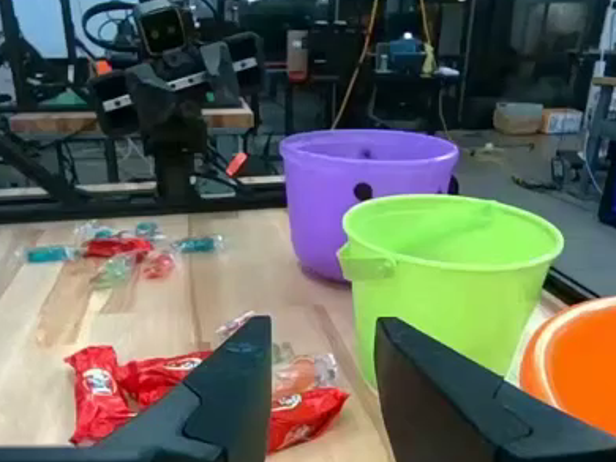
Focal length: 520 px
Input: Would a small pan to the right move the lime green plastic bucket at <424, 242> closer to the edge of the picture?
Output: No
Input: To hide the red-wrapped candy at <105, 412>, which half of the photo should you cover, the right or left?
Output: Left
